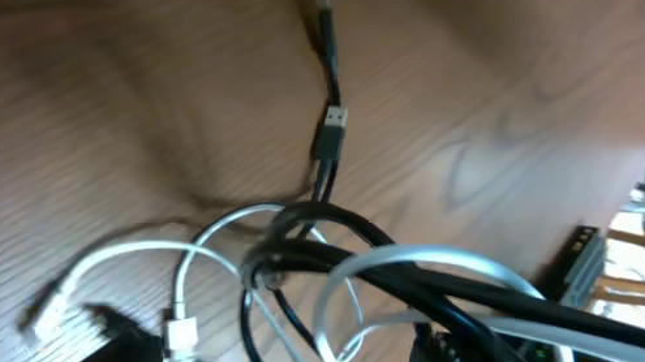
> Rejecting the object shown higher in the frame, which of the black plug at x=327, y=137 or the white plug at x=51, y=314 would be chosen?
The white plug.
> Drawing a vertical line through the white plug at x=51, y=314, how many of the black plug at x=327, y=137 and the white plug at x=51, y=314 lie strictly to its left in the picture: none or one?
None.
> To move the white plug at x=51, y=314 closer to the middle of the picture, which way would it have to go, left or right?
Right.
